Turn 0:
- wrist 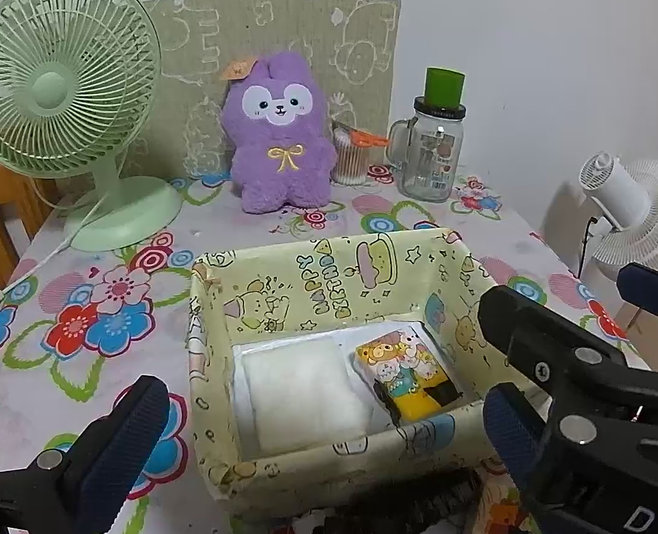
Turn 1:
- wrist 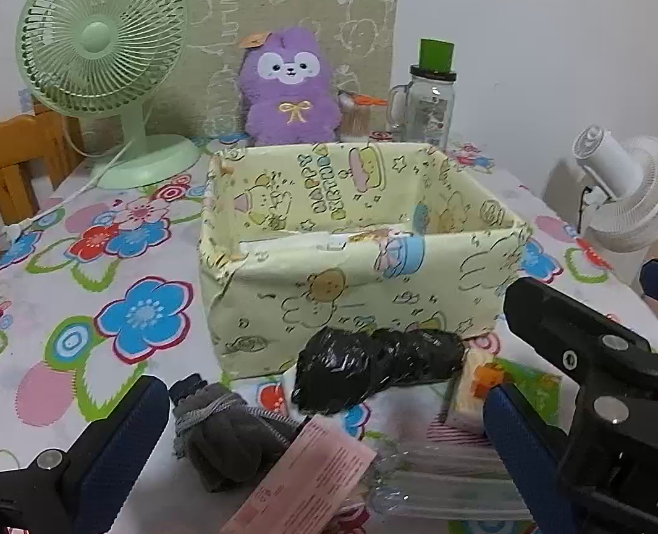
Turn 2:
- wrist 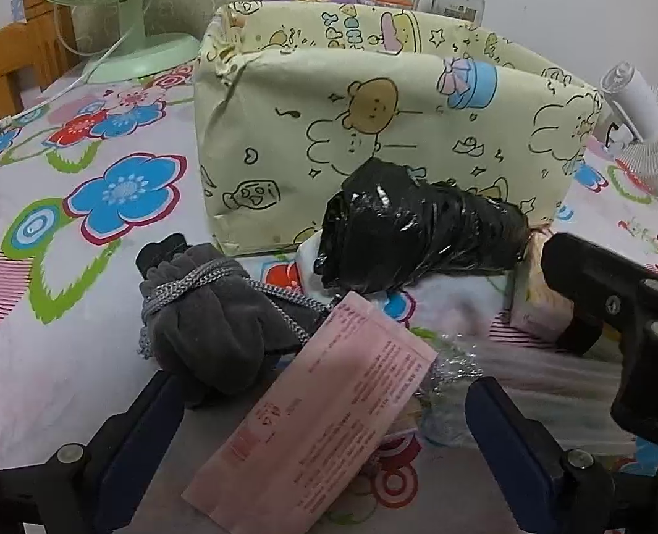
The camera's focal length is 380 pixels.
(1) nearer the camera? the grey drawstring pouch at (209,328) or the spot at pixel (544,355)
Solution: Should be the grey drawstring pouch at (209,328).
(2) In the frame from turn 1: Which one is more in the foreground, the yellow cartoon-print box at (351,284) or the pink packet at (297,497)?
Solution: I'd say the pink packet.
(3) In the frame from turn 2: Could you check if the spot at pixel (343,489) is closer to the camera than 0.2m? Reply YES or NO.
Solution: YES
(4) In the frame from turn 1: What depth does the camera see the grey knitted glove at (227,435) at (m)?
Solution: Depth: 0.17m.
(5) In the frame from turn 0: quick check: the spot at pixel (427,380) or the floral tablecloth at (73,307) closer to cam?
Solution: That's the spot at pixel (427,380).
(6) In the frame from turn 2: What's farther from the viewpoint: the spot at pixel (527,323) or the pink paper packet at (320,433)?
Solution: The spot at pixel (527,323) is more distant.
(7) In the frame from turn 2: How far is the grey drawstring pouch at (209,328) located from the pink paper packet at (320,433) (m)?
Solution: About 0.05m, straight-line.
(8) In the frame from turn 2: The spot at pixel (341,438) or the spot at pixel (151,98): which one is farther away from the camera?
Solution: The spot at pixel (151,98) lies farther out.
